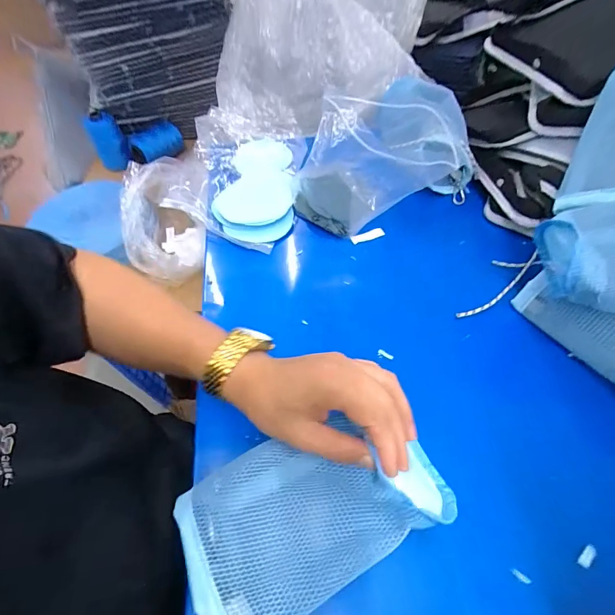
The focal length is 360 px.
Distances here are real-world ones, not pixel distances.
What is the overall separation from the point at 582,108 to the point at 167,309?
593mm

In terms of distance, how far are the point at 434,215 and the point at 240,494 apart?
1.618 feet

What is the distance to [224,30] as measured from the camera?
704mm

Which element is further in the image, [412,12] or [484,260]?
[412,12]

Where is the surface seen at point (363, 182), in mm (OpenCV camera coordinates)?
(86, -192, 547)

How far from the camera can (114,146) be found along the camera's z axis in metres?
0.757

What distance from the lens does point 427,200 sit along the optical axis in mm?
578

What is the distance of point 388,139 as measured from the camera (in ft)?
1.544

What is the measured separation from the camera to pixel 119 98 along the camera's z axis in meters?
0.773

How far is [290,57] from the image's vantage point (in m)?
0.651

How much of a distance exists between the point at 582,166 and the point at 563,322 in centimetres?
20.7

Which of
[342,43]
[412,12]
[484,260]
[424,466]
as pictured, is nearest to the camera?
[424,466]

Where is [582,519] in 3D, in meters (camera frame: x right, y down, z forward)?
(0.285, 0.219, 0.369)

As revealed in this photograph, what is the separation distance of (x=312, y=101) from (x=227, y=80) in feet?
0.561

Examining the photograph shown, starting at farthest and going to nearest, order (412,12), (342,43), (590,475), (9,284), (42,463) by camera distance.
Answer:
(412,12) → (342,43) → (590,475) → (9,284) → (42,463)

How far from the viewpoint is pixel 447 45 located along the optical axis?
724 millimetres

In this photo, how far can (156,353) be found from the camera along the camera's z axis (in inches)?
12.39

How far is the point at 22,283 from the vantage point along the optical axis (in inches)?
10.05

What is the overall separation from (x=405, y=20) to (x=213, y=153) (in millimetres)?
438

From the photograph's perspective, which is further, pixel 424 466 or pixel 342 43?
pixel 342 43

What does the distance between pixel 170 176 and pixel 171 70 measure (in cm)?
26.7

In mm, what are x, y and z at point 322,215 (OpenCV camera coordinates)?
(22, -140, 540)

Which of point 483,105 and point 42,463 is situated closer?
point 42,463
